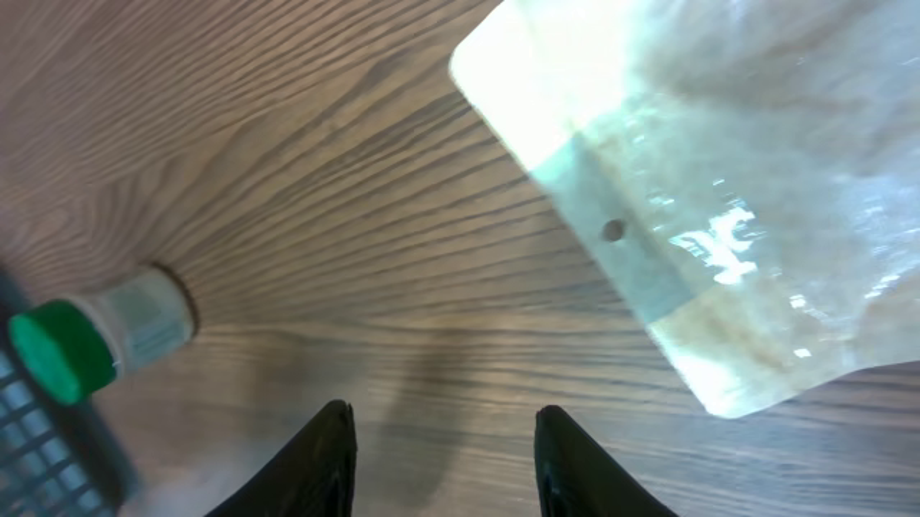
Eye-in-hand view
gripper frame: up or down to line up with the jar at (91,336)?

down

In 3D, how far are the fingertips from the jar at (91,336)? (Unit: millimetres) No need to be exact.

302 mm

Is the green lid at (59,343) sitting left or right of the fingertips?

left

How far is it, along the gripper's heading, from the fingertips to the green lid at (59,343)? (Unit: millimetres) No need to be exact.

158 mm

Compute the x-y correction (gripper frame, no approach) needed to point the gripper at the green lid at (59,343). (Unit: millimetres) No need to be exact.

left 240 mm; down 93 mm

